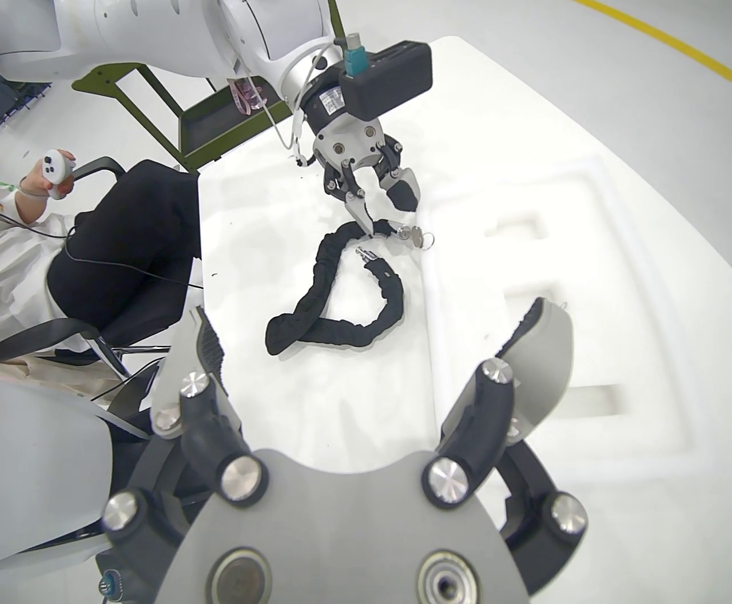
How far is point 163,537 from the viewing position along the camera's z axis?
0.06m

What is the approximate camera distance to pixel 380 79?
0.621 ft

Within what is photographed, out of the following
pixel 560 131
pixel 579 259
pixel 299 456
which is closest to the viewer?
pixel 579 259

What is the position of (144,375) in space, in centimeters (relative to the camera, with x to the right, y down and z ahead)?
(-56.1, 22.1, 72.1)

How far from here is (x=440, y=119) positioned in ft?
1.39

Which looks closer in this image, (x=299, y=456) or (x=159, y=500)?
(x=159, y=500)

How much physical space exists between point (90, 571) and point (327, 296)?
0.92 metres

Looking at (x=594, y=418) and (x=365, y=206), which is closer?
(x=594, y=418)

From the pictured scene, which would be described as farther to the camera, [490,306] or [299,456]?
[299,456]

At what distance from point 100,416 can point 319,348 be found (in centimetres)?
42.5

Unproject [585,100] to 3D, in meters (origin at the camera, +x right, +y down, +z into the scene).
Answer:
(1.002, -0.829, 1.071)

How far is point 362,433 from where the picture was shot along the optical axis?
29.3 cm

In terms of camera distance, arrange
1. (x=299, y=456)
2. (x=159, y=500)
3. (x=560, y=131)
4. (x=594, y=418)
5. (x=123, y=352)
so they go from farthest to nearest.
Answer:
(x=123, y=352) → (x=560, y=131) → (x=299, y=456) → (x=594, y=418) → (x=159, y=500)

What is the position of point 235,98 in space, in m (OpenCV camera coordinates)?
(-0.424, -0.700, 0.954)

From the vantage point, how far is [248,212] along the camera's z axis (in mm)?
489

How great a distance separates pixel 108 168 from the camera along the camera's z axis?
2.406 feet

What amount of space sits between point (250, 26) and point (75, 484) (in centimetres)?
54.9

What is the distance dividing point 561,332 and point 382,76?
0.20 meters

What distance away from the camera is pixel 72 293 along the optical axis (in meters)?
0.57

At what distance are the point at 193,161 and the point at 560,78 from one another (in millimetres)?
1623

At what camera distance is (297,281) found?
39.5 cm

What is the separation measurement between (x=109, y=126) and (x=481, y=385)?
11.156ft

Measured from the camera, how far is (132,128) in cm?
207.6
